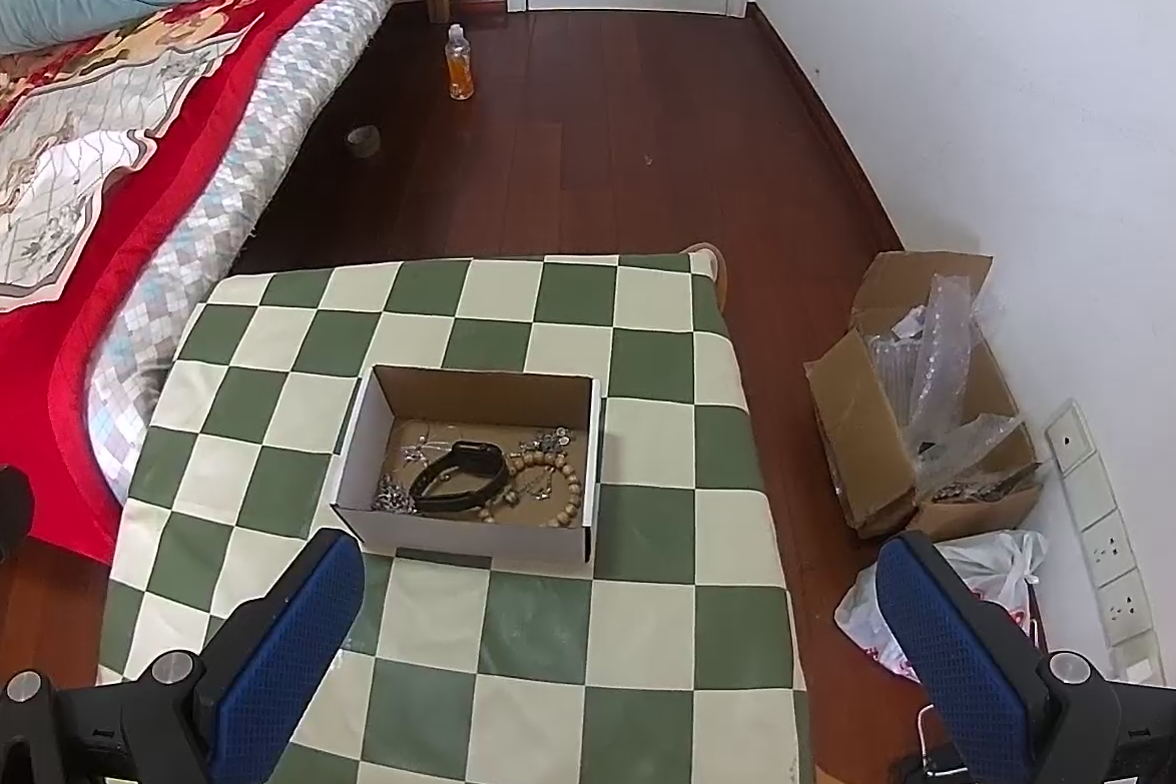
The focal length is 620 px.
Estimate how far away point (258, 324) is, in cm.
56.0
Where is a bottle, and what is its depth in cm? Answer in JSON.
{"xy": [459, 54], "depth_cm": 156.2}
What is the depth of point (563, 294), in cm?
60.1
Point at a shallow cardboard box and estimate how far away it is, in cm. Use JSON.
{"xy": [481, 407], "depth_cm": 48.5}
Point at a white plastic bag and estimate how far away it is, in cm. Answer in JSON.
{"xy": [999, 565], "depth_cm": 67.1}
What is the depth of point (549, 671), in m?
0.387
